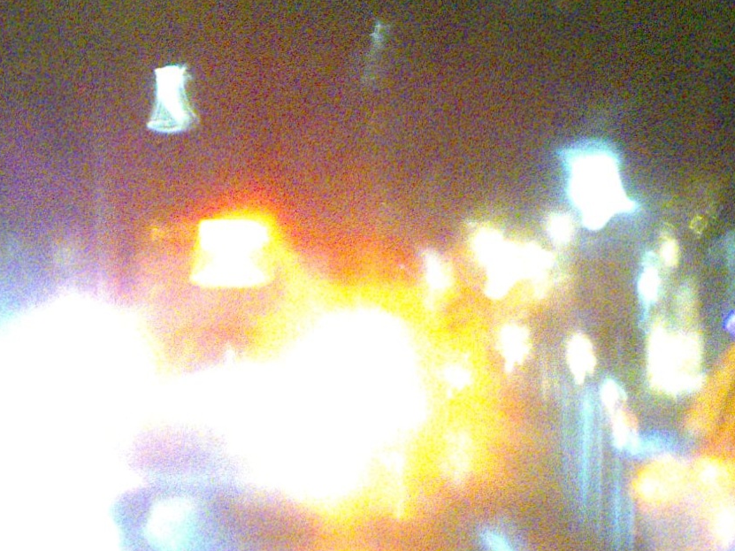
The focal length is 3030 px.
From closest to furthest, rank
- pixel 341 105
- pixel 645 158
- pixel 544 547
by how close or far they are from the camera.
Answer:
pixel 544 547
pixel 645 158
pixel 341 105

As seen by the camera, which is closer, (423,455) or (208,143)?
(423,455)

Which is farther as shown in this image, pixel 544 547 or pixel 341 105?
pixel 341 105

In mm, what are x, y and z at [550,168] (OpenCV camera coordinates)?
(3131, -1818, 52063)

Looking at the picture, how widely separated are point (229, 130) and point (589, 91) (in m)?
11.2

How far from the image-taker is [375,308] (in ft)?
60.3

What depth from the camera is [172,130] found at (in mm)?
60954

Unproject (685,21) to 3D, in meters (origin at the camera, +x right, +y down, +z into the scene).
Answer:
(4.81, -3.82, 46.16)

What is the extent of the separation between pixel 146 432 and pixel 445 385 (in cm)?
186

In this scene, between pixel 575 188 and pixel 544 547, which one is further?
pixel 575 188

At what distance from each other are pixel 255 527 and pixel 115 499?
2.87ft

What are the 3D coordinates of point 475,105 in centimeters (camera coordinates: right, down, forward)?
(221, -348, 6252)

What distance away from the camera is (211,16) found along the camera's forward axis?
62686 mm

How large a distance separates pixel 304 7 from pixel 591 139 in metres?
10.8

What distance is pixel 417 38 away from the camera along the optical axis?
6285cm

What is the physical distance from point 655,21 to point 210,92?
1682 cm

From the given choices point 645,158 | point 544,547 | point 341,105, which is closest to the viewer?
point 544,547

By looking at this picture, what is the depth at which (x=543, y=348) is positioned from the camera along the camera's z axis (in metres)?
42.5

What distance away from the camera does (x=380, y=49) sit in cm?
6267

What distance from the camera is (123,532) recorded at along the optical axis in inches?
730

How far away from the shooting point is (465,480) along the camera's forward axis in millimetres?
21918

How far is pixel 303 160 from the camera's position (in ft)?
201

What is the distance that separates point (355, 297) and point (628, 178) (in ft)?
111
